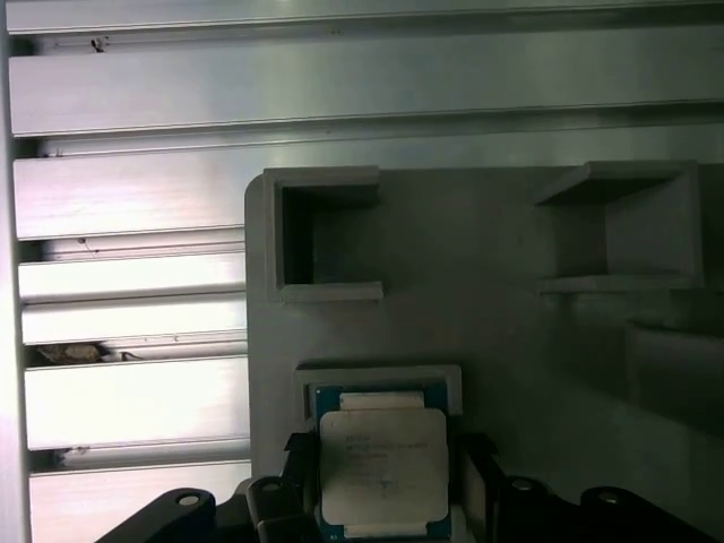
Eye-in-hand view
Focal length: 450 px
> Give me the depth of the cpu @ (384, 464). In cm, please. Answer in a sentence.
The cpu @ (384, 464) sits about 14.7 cm away.
> What's the distance to point (489, 85) from the camera position, in cm? Answer in a sentence.
I'd say 17.4 cm.
> Can you tell how far point (391, 134) is from the camera, in cm? Tell me briefly.
Approximately 17.4 cm.
